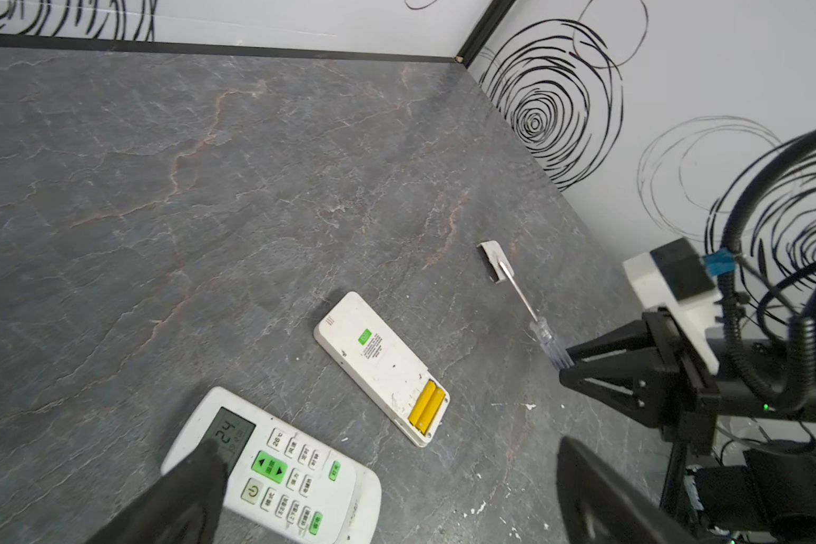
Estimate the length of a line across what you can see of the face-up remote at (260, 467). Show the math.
True size ~ 14.6 cm
Opposite edges: (184, 426), (374, 528)
Apparent size = sqrt((374 - 184)**2 + (528 - 426)**2) = 216 px
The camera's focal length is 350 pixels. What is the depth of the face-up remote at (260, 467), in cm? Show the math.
Distance = focal length * true size / apparent size = 350 * 14.6 / 216 = 23.7 cm
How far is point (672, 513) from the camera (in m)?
0.421
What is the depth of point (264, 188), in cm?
36.0
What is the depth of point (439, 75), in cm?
67.8
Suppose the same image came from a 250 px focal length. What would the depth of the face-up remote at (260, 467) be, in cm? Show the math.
Distance = focal length * true size / apparent size = 250 * 14.6 / 216 = 16.9 cm
